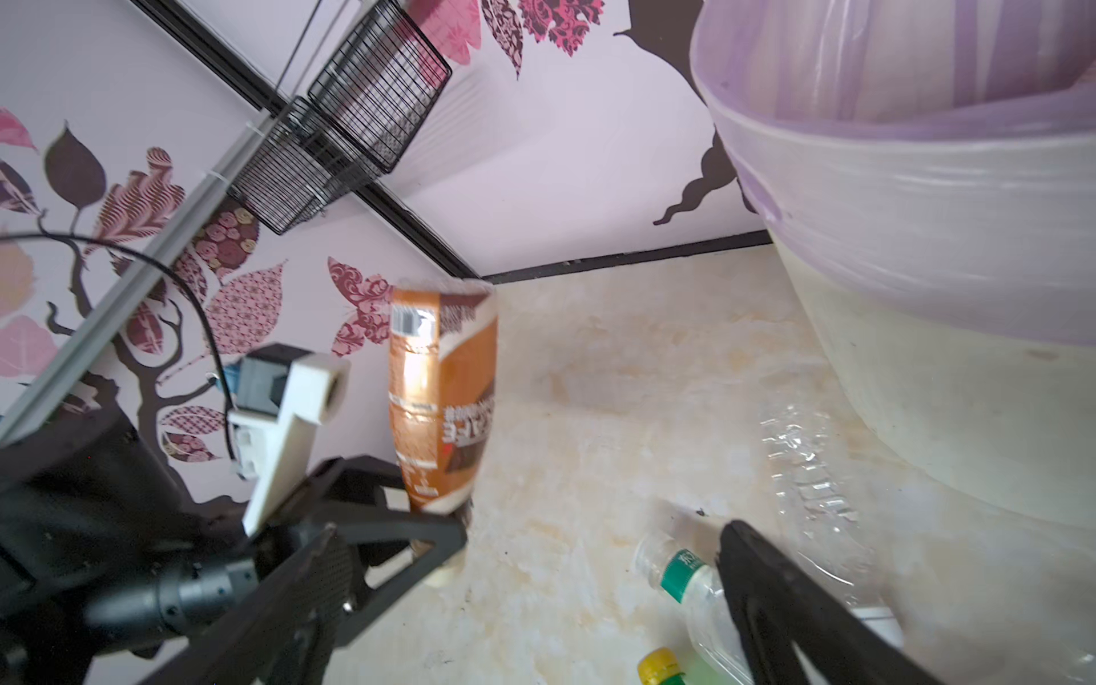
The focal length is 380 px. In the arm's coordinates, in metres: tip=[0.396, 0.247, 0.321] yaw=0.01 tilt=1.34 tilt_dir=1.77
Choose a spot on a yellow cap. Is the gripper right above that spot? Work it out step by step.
Yellow cap: pixel (664, 664)
Going straight down, the gripper lands at: (800, 674)
Gap right in the picture ≈ -0.080 m
Gap up in the picture ≈ 0.007 m
Picture right, in the arm's axes = (cos(yaw), sin(yaw)) = (cos(0.01), sin(0.01)) = (1.000, 0.010)
Picture up, in the arm's axes = (-sin(yaw), cos(yaw)) = (-0.010, 1.000)
Move = gap right × picture right + gap up × picture up = -0.080 × (1.000, 0.010) + 0.007 × (-0.010, 1.000) = (-0.080, 0.006) m
Goal = tip + move = (0.396, 0.247) + (-0.080, 0.006) = (0.316, 0.253) m
Distance to move = √((-0.080)² + 0.006²) = 0.080 m
Lined up (within 0.02 m)? 0.080 ≥ 0.02, so no
